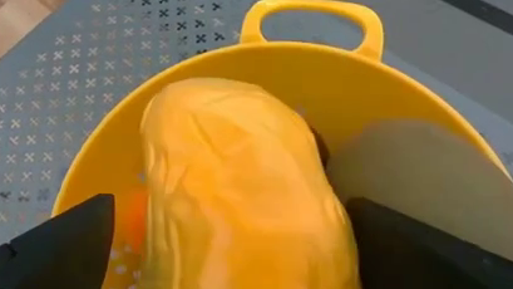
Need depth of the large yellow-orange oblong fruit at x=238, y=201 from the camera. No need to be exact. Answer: About 91 millimetres.
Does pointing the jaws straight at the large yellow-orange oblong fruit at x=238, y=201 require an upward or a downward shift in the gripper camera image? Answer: Go up.
